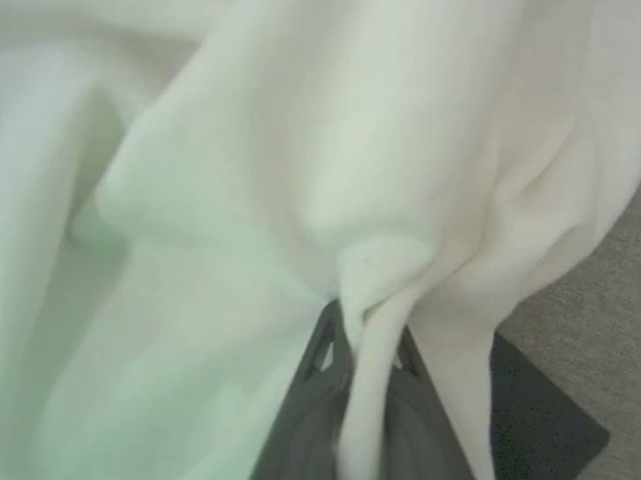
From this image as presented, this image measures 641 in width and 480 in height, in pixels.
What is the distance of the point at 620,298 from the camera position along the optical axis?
13.8 cm

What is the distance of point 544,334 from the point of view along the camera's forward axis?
0.14 meters

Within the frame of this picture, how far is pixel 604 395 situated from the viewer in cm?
13.3

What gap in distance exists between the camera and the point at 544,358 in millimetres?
136

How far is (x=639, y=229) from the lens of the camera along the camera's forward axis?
0.470 feet
